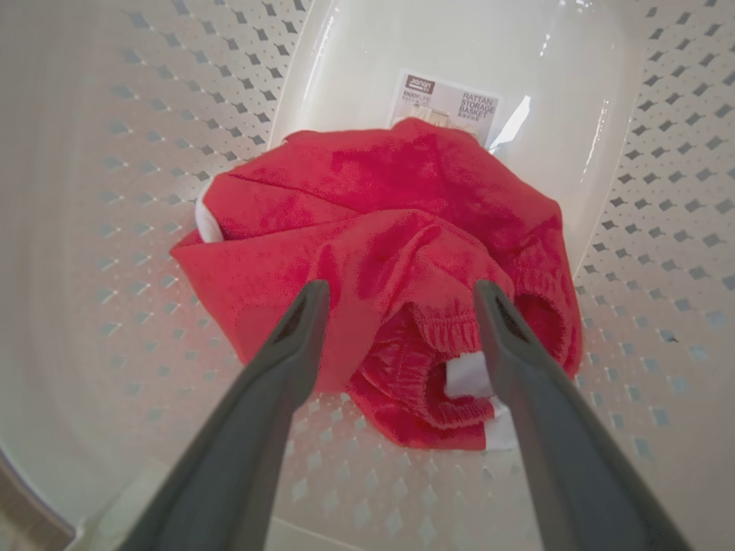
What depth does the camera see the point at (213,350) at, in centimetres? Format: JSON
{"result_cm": 19.4}
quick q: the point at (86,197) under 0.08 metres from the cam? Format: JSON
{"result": false}
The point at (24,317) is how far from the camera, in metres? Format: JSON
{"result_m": 0.142}
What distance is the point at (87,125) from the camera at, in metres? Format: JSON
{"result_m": 0.150}
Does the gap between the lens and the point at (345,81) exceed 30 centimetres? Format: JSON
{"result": false}
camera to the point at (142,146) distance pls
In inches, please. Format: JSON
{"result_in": 6.9}
